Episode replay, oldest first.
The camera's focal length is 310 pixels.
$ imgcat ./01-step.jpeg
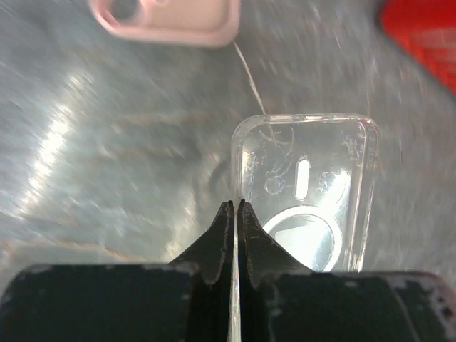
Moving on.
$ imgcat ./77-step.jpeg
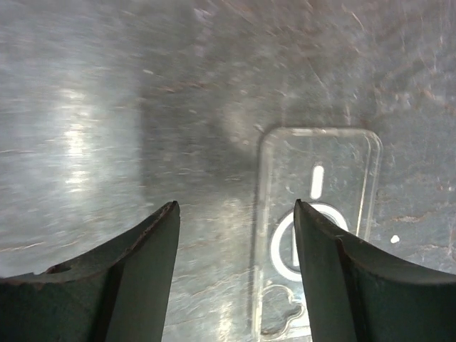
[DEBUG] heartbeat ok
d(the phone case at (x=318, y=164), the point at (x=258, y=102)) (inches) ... 2.2
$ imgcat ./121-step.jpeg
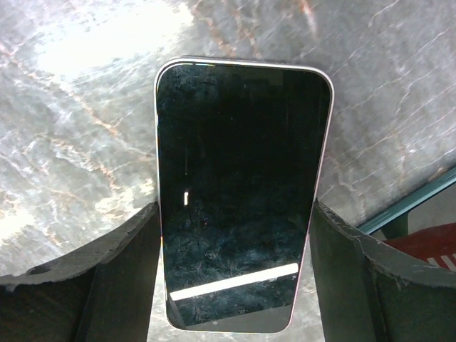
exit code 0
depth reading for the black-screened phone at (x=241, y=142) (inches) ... 5.1
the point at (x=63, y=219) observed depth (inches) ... 6.1
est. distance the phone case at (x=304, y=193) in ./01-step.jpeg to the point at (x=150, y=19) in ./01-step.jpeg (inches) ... 5.9
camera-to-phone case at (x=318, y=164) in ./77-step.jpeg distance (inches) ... 7.4
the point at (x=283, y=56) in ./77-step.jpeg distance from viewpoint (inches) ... 6.6
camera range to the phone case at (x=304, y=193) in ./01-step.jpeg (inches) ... 8.8
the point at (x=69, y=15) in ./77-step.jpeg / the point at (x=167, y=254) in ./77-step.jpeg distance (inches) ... 4.6
